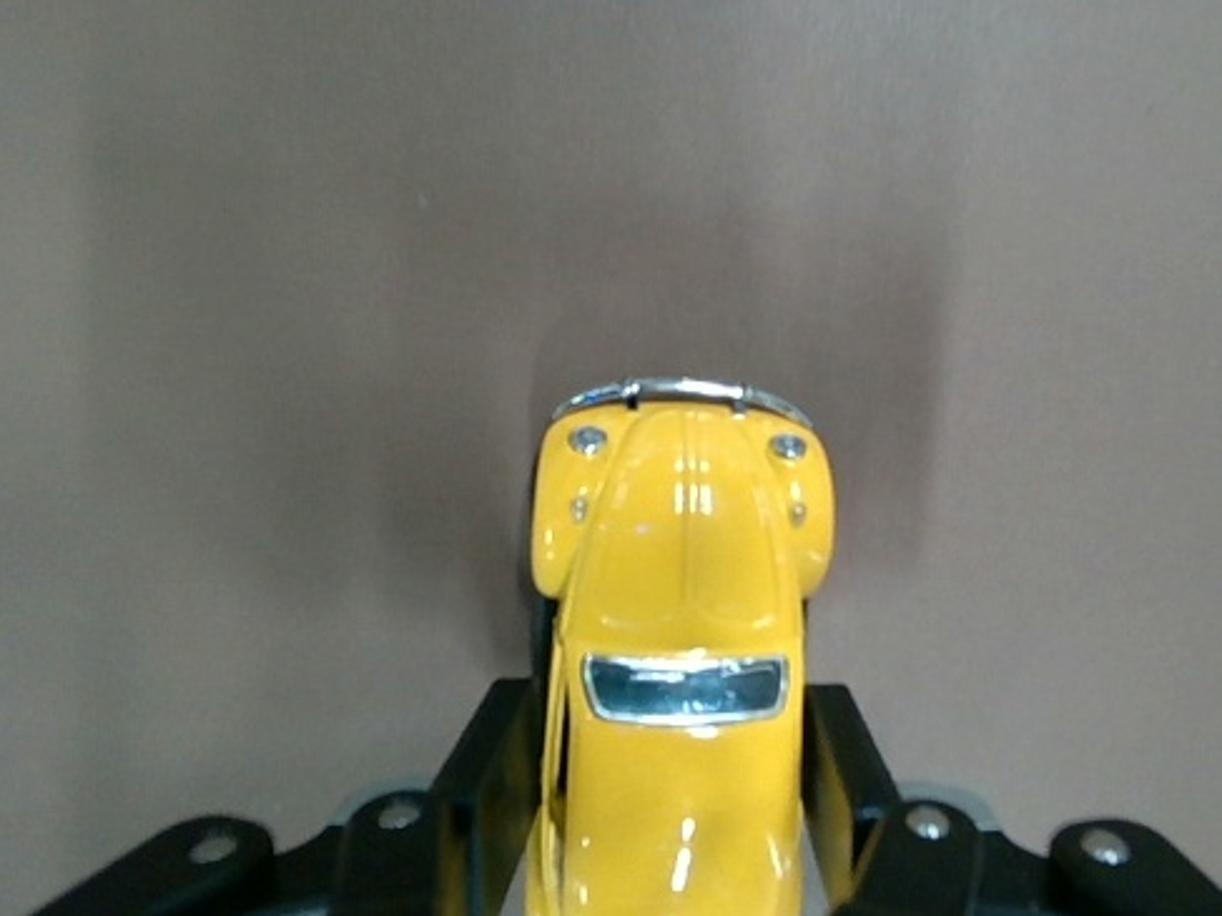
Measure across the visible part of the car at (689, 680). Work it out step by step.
Actual span ≈ 3.8 cm
Opposite edges: (542, 679), (802, 681)
Span in pixels = √((802 − 542)² + (681 − 679)²) = 260 px
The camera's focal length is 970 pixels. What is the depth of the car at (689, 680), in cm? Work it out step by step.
Depth = focal length × actual span ÷ span in pixels = 970 × 3.8 ÷ 260 = 14.2 cm
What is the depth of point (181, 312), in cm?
14.4
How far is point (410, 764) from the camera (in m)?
0.157
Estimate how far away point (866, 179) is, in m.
0.153
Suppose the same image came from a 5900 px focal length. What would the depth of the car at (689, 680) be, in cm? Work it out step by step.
Depth = focal length × actual span ÷ span in pixels = 5900 × 3.8 ÷ 260 = 86.2 cm
